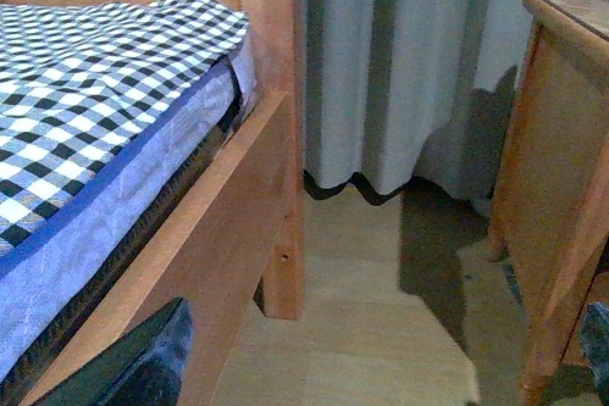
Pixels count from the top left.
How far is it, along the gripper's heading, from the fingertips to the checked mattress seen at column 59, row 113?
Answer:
0.179 metres
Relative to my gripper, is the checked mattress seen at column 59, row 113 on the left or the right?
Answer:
Left
